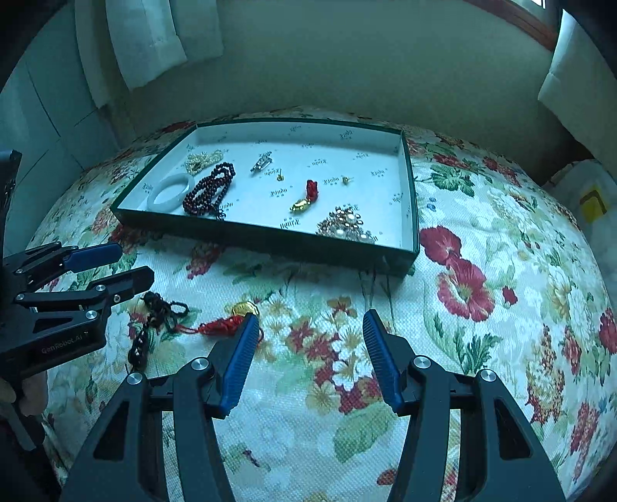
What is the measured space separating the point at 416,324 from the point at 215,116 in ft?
2.112

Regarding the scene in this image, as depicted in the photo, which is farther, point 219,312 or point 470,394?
point 219,312

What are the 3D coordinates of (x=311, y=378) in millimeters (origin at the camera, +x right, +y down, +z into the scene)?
(0, 78, 142)

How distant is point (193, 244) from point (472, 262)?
271 mm

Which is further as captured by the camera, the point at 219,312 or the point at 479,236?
the point at 479,236

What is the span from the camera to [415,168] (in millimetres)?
278

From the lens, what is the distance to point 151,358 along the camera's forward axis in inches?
5.71

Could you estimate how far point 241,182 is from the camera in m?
0.261

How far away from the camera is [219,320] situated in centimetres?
15.6

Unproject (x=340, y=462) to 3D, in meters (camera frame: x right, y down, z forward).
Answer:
(0.018, 0.127, 0.106)

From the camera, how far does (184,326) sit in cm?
16.3

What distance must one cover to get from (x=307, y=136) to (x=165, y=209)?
217 millimetres

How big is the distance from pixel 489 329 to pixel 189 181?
1.164 feet

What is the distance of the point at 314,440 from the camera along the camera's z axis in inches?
4.57

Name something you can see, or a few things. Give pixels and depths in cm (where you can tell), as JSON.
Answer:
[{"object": "red-and-gold charm", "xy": [309, 199], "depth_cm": 23.0}, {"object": "white bangle", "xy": [170, 192]}, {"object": "dark cord bracelet", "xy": [154, 321]}, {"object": "pearl brooch", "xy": [345, 228], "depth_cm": 19.5}, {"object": "silver brooch", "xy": [261, 164], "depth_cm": 27.4}, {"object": "beige wall", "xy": [347, 70], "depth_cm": 39.2}]

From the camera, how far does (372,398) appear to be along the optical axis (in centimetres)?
13.1

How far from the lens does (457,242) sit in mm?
203

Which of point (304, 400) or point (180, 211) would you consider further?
point (180, 211)
